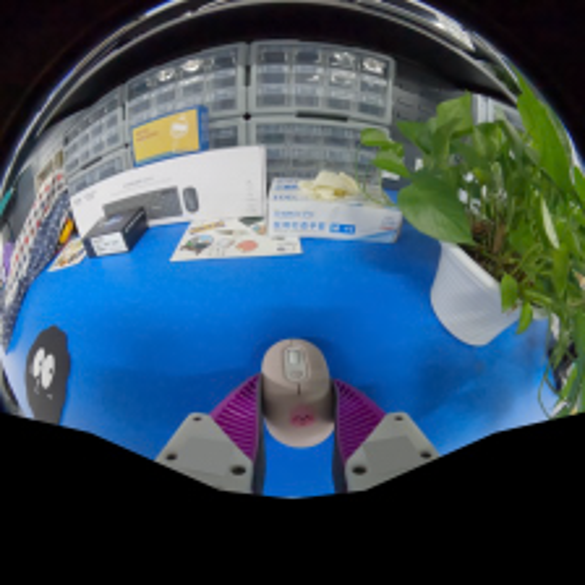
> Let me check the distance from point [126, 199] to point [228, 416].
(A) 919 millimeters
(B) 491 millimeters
B
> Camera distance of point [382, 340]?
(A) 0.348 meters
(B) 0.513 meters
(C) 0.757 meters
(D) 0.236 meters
D
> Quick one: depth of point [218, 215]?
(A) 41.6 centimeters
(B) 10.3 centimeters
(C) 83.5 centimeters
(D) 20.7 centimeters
A
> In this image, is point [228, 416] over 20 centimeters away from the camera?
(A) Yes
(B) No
B
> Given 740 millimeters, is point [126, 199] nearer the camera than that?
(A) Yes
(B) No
A
